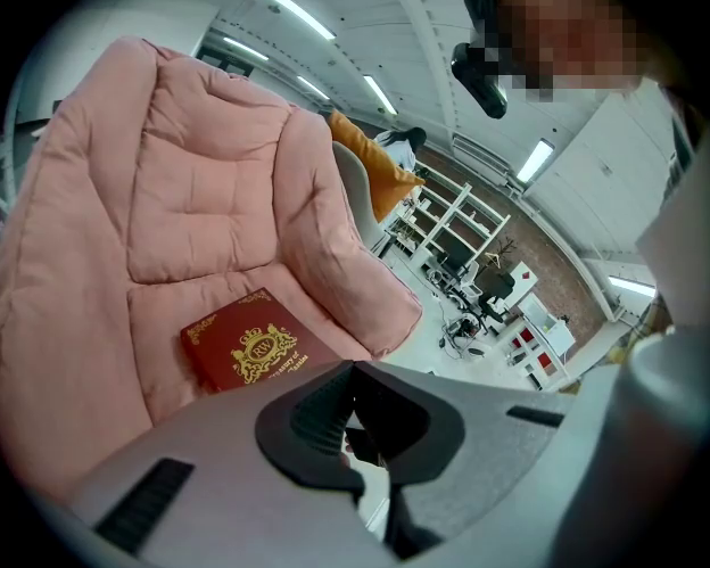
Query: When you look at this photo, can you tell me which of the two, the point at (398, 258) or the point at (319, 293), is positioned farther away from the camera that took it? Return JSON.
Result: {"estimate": "point at (398, 258)"}
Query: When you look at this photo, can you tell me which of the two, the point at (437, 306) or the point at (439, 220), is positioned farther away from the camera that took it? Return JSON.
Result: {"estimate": "point at (439, 220)"}
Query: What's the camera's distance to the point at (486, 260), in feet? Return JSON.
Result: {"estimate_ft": 10.5}
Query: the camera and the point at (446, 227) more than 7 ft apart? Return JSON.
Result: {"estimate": true}
